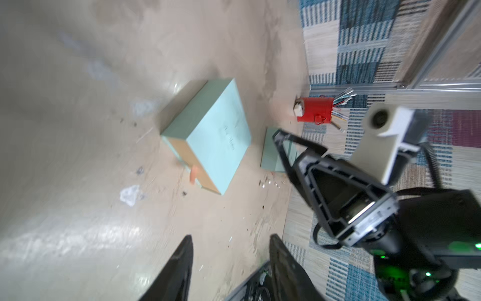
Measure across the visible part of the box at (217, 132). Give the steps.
True span ≈ 9.2 cm
Edges: (186, 104), (243, 156)
Apparent span = √((243 − 186)² + (156 − 104)²) = 77 px
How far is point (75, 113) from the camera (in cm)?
10.1
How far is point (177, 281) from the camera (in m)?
0.065
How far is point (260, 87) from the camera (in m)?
0.312
